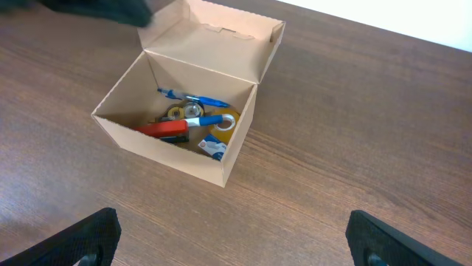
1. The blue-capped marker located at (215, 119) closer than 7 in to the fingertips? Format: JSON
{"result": false}
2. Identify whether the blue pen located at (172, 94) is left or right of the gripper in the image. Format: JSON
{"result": "left"}
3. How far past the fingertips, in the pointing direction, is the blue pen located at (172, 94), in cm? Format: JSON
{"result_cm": 36.0}
